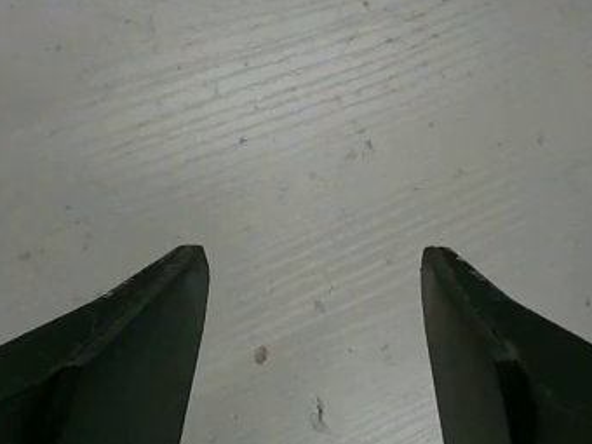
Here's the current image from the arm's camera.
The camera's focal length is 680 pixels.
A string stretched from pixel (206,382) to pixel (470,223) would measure 107 mm.
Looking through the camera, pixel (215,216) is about 222 mm away.
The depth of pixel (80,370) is 84 mm.
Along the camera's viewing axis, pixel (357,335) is 231 mm out.
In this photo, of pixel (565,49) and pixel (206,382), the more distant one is pixel (565,49).
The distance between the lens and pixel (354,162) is 234 mm.
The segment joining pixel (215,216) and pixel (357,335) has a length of 62 mm.
